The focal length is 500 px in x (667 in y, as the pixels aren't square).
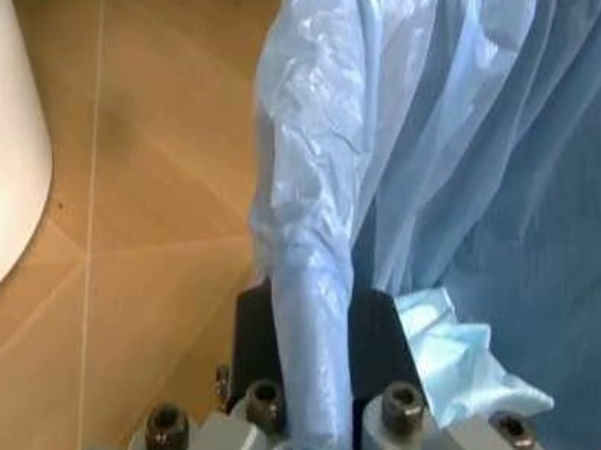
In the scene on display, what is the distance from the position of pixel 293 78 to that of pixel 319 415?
56 millimetres

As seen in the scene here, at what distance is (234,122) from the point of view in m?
0.646

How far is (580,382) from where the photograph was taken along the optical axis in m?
0.238

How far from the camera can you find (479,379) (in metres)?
0.247

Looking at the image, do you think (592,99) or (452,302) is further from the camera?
(452,302)

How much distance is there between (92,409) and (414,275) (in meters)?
0.341

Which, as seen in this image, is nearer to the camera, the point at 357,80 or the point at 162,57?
the point at 357,80

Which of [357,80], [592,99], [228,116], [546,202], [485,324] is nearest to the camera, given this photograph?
[357,80]

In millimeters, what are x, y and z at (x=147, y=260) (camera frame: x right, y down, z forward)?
(-170, 29, 531)

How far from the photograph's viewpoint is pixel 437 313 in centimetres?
25.7

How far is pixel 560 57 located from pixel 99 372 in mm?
427

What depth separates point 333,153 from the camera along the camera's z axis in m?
0.110

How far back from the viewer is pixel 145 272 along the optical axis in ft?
1.713

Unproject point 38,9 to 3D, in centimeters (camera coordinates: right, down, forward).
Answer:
(-38.5, -23.7, 71.2)

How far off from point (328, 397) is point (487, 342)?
0.631ft

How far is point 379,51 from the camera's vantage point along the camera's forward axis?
129 mm

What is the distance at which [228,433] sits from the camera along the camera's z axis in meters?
0.081

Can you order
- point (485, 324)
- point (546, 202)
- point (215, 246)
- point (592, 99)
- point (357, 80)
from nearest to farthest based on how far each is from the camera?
point (357, 80) < point (592, 99) < point (546, 202) < point (485, 324) < point (215, 246)

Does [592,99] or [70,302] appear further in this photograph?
[70,302]

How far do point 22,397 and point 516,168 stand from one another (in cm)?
44.2

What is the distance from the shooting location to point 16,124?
1.523 ft

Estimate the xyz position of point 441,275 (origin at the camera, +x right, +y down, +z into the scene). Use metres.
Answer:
(0.071, 0.020, 0.254)
